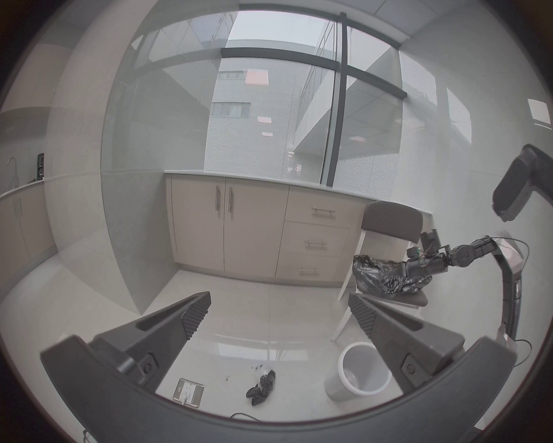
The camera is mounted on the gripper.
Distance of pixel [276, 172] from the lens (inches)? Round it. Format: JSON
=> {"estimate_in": 53}
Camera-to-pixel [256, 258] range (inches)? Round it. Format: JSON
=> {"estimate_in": 39}
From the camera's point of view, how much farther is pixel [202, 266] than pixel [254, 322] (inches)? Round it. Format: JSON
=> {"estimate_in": 9}
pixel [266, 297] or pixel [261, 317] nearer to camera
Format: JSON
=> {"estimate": "pixel [261, 317]"}
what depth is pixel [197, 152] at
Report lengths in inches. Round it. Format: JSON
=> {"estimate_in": 44}
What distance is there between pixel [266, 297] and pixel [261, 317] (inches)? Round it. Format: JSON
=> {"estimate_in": 7}
